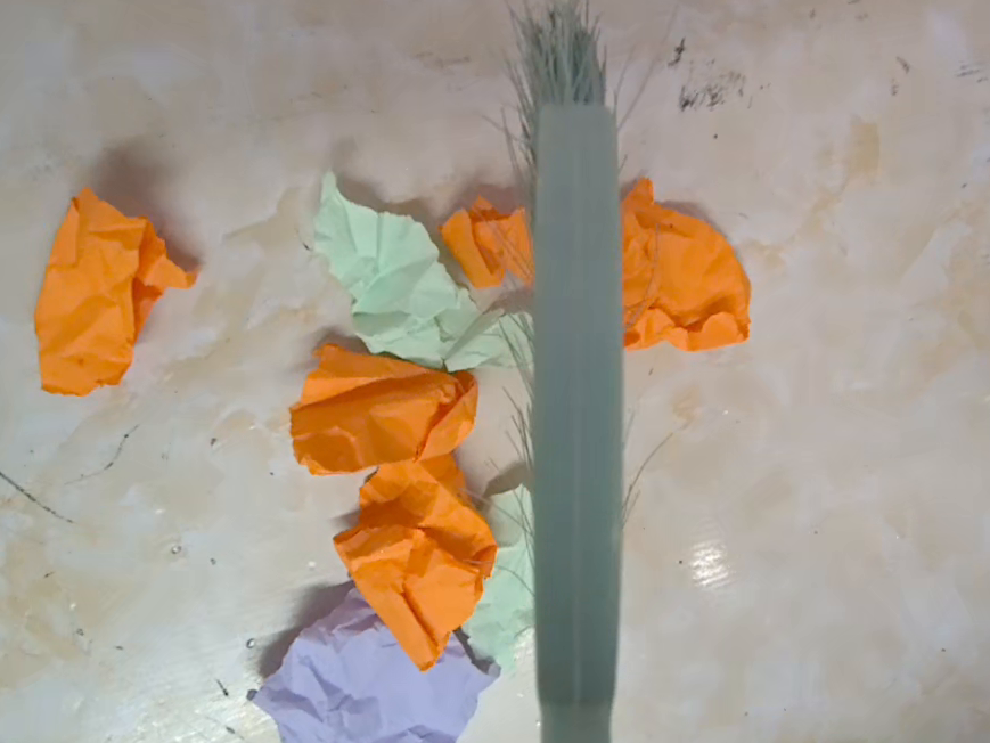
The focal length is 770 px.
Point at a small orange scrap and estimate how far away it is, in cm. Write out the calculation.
Location: (111, 270)
Endpoints: (39, 365), (148, 222)
Size in the image = sqrt((148 - 39)**2 + (365 - 222)**2) = 180 px
Actual size ~ 5.4 cm
Distance from the camera = focal length * actual size / size in the image = 770 * 5.4 / 180 = 23.1 cm
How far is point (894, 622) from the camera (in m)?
0.314
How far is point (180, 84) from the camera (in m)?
0.244
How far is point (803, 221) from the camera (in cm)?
28.9
